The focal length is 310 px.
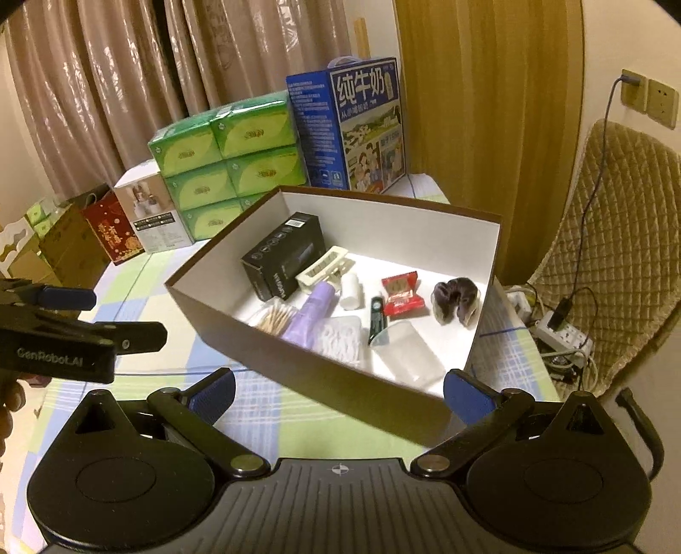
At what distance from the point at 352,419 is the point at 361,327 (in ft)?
0.350

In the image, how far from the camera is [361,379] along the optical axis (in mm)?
231

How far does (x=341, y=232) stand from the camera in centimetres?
48.1

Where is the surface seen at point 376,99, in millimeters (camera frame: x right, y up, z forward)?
(67, 358, 505)

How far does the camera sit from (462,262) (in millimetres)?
405

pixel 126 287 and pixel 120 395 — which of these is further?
pixel 126 287

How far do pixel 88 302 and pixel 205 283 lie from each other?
7.93 inches

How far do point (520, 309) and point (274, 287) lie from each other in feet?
2.067

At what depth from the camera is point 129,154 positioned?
124.5 cm

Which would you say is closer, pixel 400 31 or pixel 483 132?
pixel 400 31

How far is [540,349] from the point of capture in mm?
650

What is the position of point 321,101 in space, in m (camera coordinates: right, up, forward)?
(-0.030, 0.302, 0.434)

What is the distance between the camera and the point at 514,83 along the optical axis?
1.711 ft

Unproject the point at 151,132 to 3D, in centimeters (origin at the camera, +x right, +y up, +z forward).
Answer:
(-92.7, 79.6, 121.8)

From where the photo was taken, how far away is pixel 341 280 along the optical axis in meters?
0.442

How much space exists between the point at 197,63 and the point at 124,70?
0.392m

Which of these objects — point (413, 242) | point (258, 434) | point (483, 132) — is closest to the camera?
point (258, 434)

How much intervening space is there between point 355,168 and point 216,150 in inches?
9.74

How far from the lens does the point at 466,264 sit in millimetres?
403

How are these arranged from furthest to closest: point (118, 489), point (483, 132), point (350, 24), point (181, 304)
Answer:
point (350, 24), point (483, 132), point (181, 304), point (118, 489)

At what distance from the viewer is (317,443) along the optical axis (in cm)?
30.3

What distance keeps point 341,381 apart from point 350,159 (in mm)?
395

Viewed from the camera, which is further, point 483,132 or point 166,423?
point 483,132
